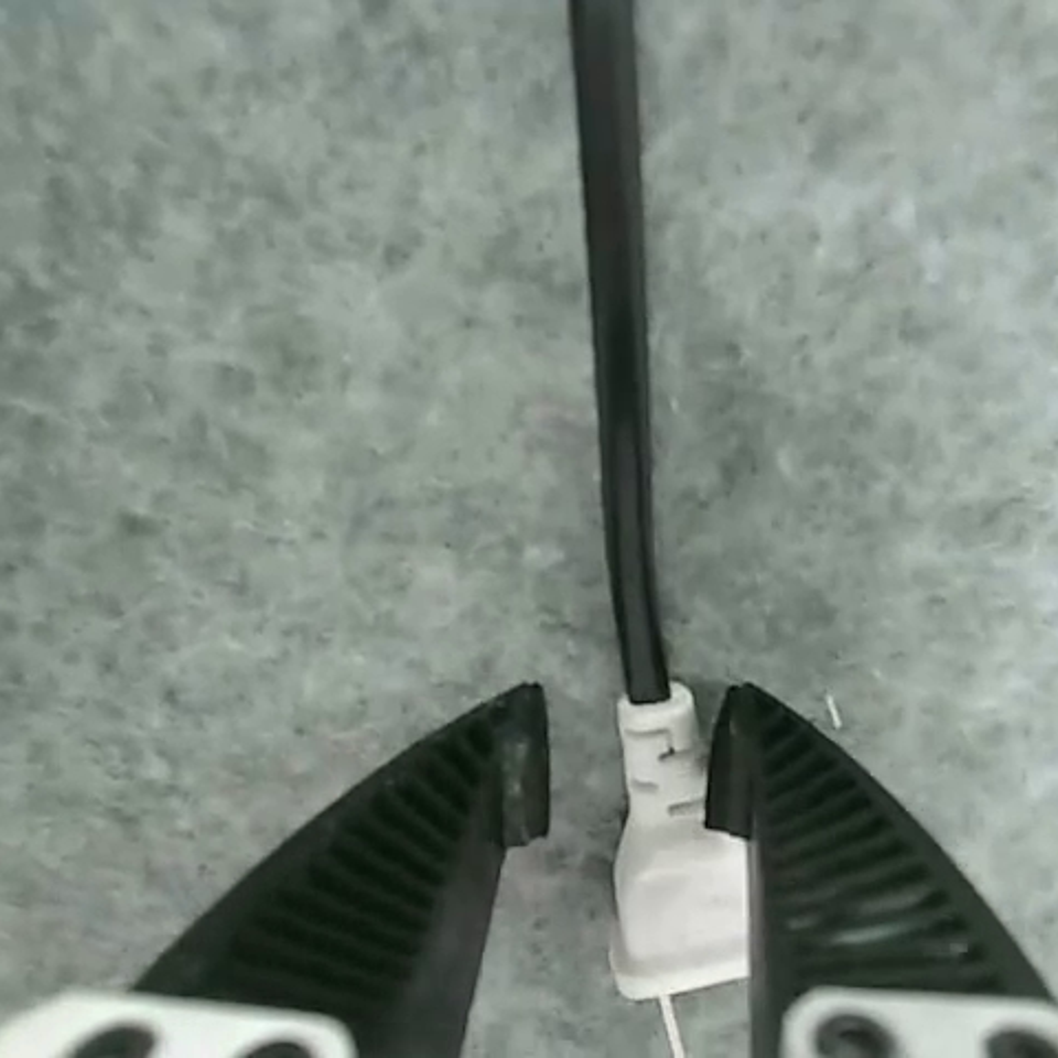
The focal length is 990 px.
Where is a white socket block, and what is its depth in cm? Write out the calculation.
Location: (679, 871)
Opposite edges: (678, 686), (678, 992)
Span in pixels = 992 - 686 = 306 px
True span ~ 4.1 cm
Depth = focal length * true span / span in pixels = 990 * 4.1 / 306 = 13.3 cm
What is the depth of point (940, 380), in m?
0.112
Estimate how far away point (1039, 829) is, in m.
0.147
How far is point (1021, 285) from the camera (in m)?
0.107
